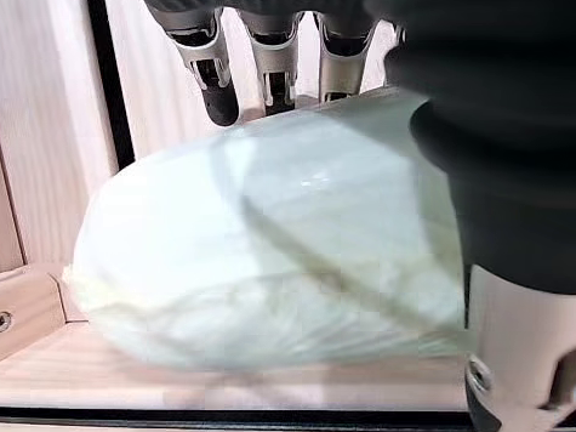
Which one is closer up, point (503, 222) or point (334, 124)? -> Point (503, 222).
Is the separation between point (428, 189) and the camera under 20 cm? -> Yes.
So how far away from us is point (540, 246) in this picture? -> Around 5.9 cm.
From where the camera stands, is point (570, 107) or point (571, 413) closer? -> Point (570, 107).
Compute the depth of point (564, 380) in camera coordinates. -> Around 6.8 cm.
